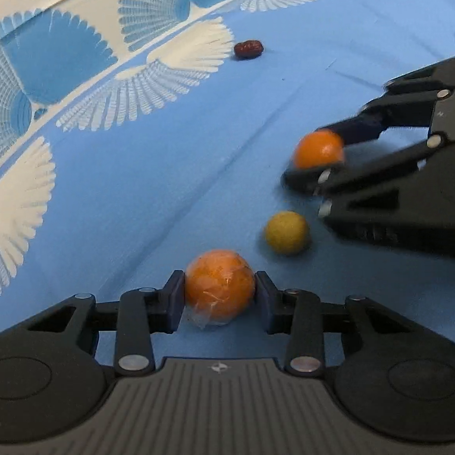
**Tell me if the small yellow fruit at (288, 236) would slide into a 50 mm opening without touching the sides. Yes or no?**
yes

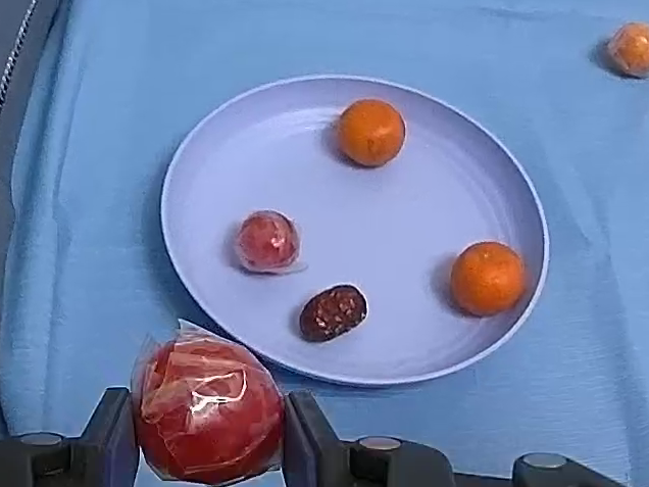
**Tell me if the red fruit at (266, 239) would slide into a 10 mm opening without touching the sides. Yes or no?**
no

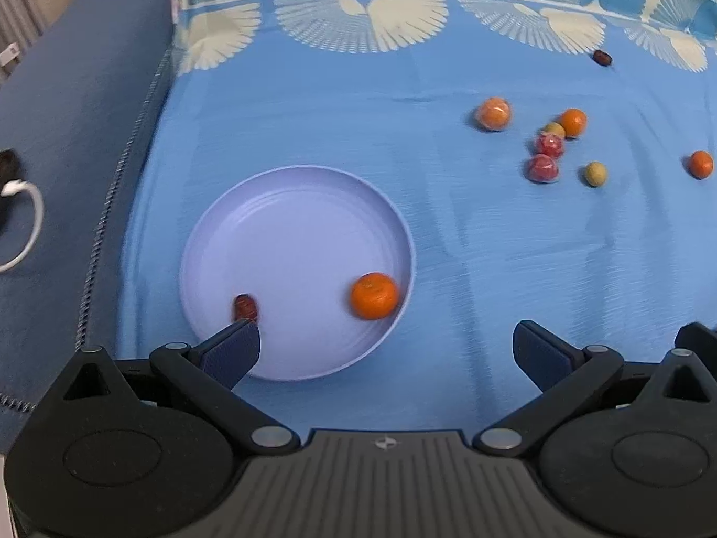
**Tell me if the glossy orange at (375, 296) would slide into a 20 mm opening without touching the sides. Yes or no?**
no

